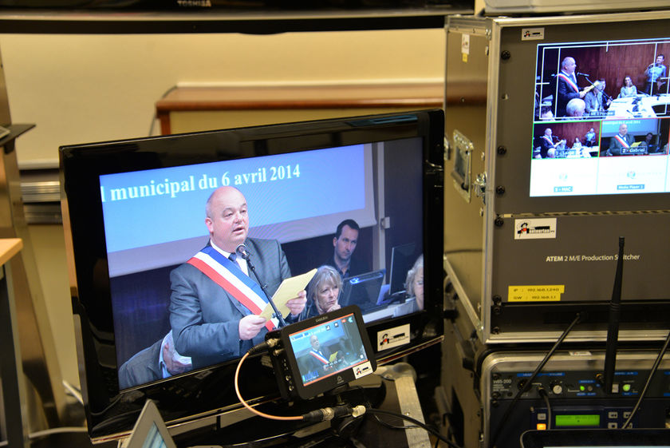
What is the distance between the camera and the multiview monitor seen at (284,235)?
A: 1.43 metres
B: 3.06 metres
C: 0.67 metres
A
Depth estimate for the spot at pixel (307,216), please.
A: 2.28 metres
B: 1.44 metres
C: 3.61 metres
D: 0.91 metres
B
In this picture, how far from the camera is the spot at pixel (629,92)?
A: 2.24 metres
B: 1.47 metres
B
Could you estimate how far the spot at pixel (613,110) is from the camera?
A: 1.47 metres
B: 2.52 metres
A
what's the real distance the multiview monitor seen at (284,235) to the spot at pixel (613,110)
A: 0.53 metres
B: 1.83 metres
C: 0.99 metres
A
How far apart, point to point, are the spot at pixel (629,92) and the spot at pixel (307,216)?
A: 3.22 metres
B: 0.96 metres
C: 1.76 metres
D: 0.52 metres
D
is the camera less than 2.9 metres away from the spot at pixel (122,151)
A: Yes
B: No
A
